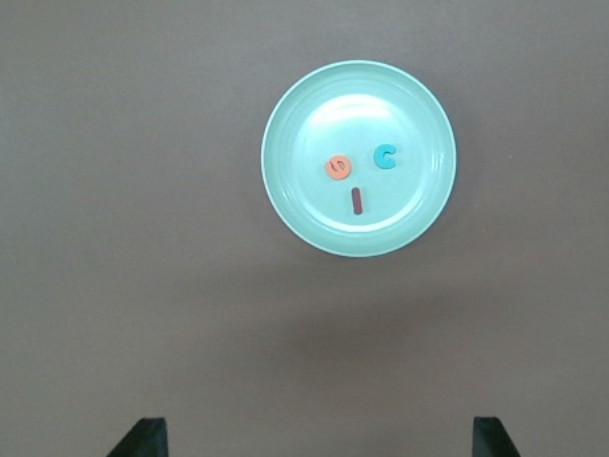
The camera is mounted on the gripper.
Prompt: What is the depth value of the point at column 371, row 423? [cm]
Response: 59.2 cm

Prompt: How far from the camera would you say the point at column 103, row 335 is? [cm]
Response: 60.2 cm

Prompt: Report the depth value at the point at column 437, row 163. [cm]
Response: 52.4 cm

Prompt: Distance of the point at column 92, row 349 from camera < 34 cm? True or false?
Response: false

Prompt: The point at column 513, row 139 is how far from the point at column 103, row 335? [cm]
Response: 50.0 cm

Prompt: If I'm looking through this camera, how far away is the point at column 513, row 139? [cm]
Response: 52.5 cm

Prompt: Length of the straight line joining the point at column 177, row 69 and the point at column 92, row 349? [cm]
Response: 32.6 cm

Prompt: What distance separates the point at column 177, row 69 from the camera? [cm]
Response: 54.5 cm

